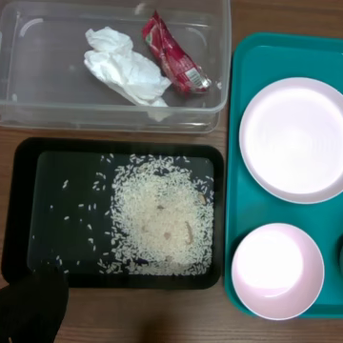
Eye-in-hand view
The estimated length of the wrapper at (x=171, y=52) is 4.9 inches.
